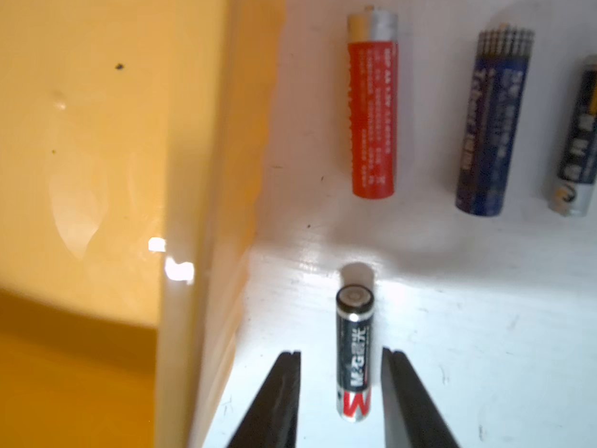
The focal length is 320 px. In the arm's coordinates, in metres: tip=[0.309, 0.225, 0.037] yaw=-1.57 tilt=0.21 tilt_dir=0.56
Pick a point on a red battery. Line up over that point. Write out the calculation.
Red battery: at (371, 118)
Where the gripper would land: (342, 334)
Gap right in the image ≈ 0.007 m
Gap up in the image ≈ 0.067 m
Image right, in the arm's axes = (cos(yaw), sin(yaw)) = (cos(-1.57), sin(-1.57)) = (0.001, -1.000)
Image up, in the arm's axes = (-sin(yaw), cos(yaw)) = (1.000, 0.001)
Move = gap right * image right + gap up * image up = 0.007 * (0.001, -1.000) + 0.067 * (1.000, 0.001) = (0.067, -0.007) m
Goal = tip + move = (0.309, 0.225) + (0.067, -0.007) = (0.376, 0.218) m
Distance to move = sqrt(0.067^2 + (-0.007)^2) = 0.067 m
Lined up before the move (within 0.02 m)? 0.067 >= 0.02, so no
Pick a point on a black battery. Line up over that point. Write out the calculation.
Black battery: at (354, 357)
Where the gripper would land: (342, 334)
Gap right in the image ≈ 0.004 m
Gap up in the image ≈ -0.009 m
Image right, in the arm's axes = (cos(yaw), sin(yaw)) = (cos(-1.57), sin(-1.57)) = (0.001, -1.000)
Image up, in the arm's axes = (-sin(yaw), cos(yaw)) = (1.000, 0.001)
Move = gap right * image right + gap up * image up = 0.004 * (0.001, -1.000) + (-0.009) * (1.000, 0.001) = (-0.009, -0.004) m
Goal = tip + move = (0.309, 0.225) + (-0.009, -0.004) = (0.300, 0.221) m
Distance to move = sqrt((-0.009)^2 + (-0.004)^2) = 0.010 m
Lined up before the move (within 0.02 m)? 0.010 < 0.02, so yes
